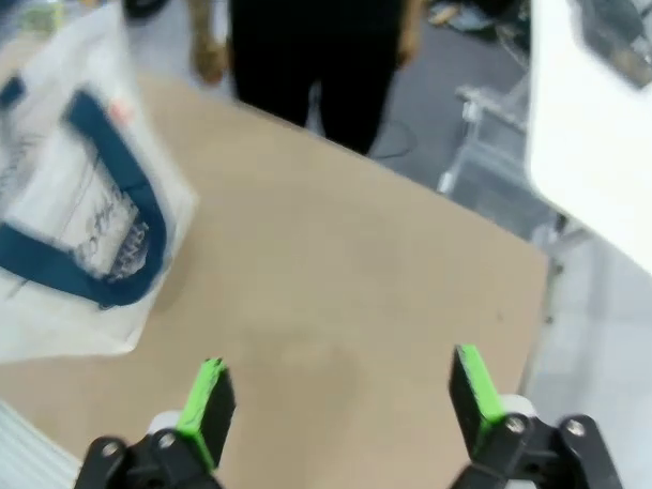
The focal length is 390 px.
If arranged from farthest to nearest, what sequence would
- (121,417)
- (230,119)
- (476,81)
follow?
(476,81)
(230,119)
(121,417)

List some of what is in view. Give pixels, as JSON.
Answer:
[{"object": "bag", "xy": [70, 197]}]

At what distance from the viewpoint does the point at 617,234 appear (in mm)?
657

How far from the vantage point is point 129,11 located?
6.067ft

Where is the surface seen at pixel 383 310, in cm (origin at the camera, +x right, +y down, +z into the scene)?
(8.0, 9.2, 52.7)

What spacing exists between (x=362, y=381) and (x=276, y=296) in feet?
0.526

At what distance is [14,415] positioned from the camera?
1.251 feet

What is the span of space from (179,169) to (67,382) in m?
0.347

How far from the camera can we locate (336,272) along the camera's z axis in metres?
0.534

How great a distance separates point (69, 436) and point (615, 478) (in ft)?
1.866

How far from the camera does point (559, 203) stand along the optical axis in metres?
0.640

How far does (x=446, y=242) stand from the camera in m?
0.576

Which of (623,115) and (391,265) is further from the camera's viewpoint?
(623,115)

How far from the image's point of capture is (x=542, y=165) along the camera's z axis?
2.149 feet

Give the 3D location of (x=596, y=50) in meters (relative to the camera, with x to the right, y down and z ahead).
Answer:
(0.729, -0.524, 0.771)

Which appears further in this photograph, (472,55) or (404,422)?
(472,55)

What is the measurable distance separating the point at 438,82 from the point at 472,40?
593 millimetres

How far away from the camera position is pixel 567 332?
130.9cm
